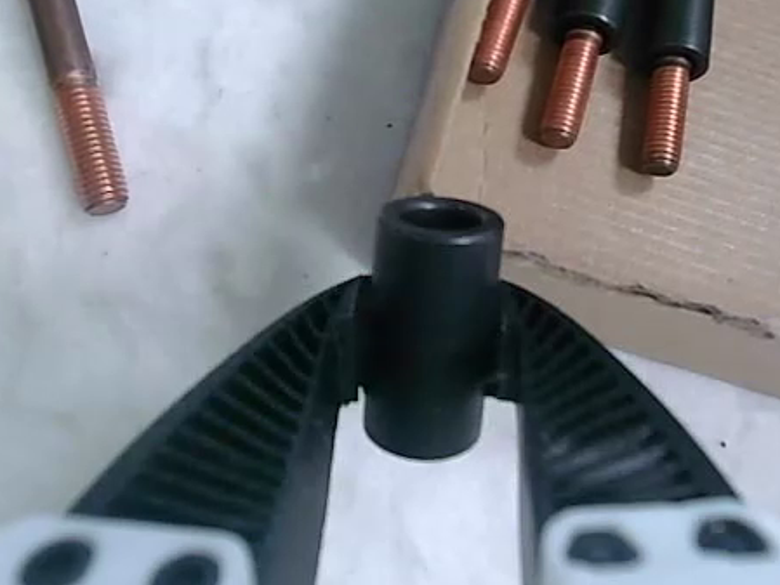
Confirm or deny: the black sleeve is wider than 0.9 centimeters.
1) Yes
2) No
1
Range to the black sleeve?
1) 7.5 centimeters
2) 11.5 centimeters
2
